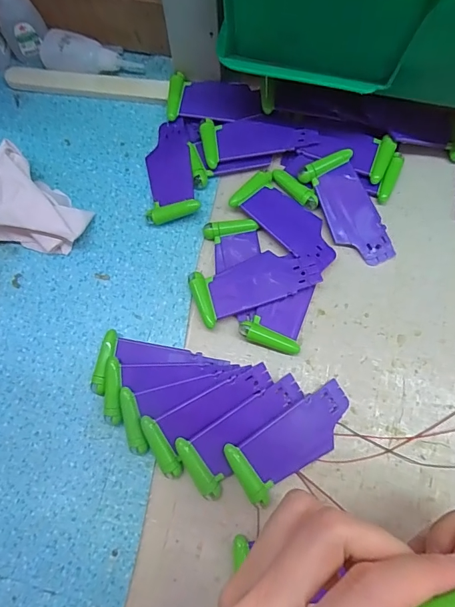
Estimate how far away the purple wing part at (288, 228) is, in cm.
30.8
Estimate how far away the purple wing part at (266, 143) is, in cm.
32.4
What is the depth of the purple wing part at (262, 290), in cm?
29.7
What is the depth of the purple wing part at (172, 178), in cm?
32.3
